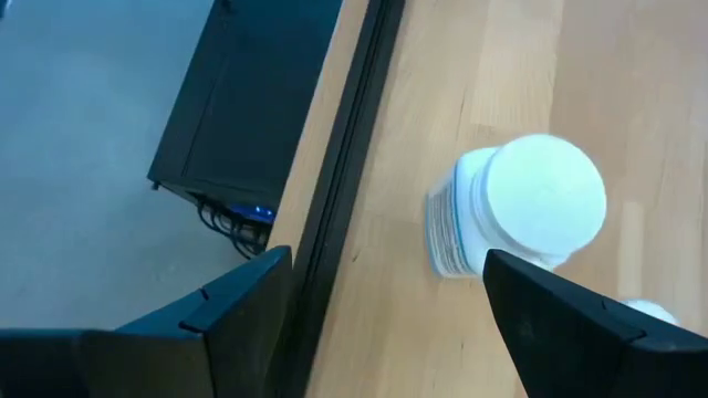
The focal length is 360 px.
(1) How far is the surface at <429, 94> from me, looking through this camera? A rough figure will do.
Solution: 8 inches.
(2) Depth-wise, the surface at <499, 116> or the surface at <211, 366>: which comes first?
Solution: The surface at <211, 366>.
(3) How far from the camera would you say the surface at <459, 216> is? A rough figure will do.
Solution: 5 inches.
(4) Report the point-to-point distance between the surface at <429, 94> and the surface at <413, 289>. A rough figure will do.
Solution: 4 inches.
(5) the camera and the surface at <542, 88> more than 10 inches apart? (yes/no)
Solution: No.
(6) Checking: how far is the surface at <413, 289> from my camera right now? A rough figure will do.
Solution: 7 inches.
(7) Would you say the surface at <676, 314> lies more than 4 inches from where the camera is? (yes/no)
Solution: Yes.
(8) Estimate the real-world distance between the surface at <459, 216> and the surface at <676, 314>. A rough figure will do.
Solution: 6 inches.
